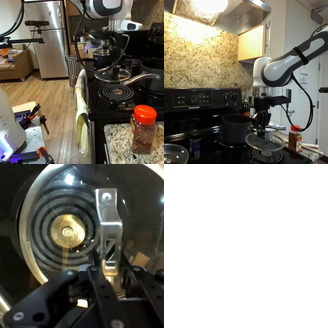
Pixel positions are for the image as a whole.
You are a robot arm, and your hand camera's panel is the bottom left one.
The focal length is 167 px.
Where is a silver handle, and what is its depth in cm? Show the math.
Pixel: (111, 228)
Endpoints: (107, 188), (114, 275)
Span in the image = √((114 − 107)² + (275 − 188)²) = 87 px
Actual span ≈ 7.8 cm
Depth = focal length × actual span / span in the image = 167 × 7.8 / 87 = 15.0 cm
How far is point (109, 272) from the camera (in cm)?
14.8
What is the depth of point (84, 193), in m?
0.222
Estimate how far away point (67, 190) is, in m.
0.219
